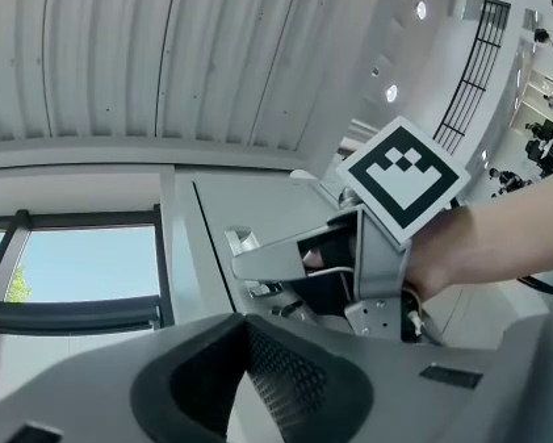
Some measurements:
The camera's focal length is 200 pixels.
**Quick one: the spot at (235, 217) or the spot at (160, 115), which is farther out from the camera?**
spot at (160, 115)

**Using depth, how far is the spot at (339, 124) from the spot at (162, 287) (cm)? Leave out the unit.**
165.3

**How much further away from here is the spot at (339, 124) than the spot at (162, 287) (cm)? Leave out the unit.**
71.1

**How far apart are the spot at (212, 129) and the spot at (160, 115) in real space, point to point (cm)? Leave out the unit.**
37.7

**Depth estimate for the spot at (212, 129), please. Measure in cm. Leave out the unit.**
129.0

